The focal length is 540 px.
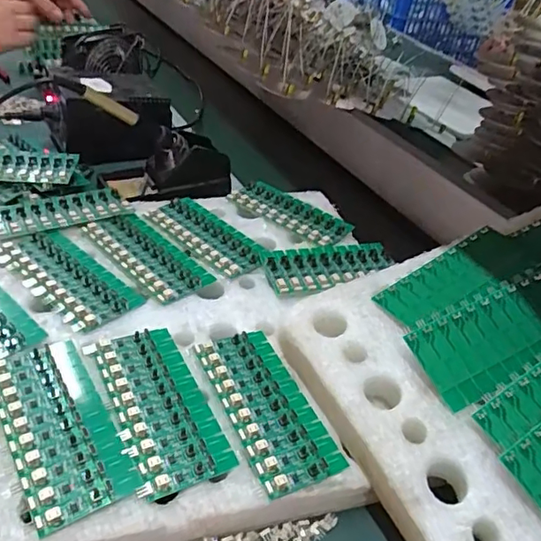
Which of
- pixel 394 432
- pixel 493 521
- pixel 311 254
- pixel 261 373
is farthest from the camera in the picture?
pixel 311 254

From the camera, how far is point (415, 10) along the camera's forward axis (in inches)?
88.81

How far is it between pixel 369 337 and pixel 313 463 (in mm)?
106

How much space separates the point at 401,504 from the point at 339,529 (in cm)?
5.8

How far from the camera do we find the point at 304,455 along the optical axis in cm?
36.9

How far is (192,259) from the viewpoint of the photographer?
527 mm

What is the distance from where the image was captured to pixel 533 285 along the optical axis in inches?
17.01

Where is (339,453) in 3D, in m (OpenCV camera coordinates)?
(0.048, 0.127, 0.378)

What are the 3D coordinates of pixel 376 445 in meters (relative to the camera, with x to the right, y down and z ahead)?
(0.069, 0.115, 0.356)

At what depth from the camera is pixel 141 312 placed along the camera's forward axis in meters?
0.461

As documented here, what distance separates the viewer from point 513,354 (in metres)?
0.397

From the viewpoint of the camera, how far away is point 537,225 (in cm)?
50.5

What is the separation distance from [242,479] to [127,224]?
12.01 inches

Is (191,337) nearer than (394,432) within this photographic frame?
No

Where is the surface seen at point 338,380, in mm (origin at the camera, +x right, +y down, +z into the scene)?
(48, 78, 387)

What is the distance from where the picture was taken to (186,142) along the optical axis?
64.2 centimetres

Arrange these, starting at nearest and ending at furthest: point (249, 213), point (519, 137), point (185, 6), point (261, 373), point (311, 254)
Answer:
point (261, 373)
point (311, 254)
point (249, 213)
point (519, 137)
point (185, 6)

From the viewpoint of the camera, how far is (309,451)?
0.372 meters

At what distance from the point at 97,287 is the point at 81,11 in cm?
73.4

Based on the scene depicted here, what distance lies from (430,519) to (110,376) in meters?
0.237

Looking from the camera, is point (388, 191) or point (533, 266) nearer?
point (533, 266)

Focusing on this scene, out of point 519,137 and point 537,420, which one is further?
point 519,137

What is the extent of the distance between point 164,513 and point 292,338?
15.5 cm
